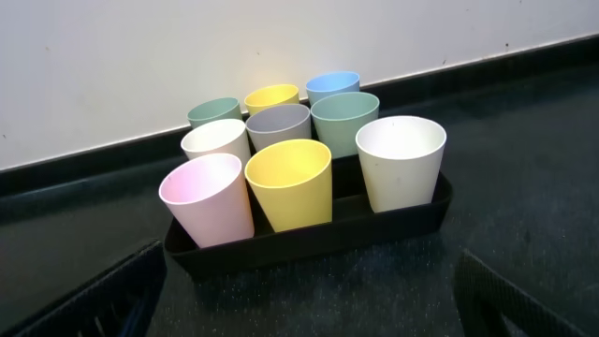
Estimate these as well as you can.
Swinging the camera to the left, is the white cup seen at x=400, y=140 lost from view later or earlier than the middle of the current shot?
earlier
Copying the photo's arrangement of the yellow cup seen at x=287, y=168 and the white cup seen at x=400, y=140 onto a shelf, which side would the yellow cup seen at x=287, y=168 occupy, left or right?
left
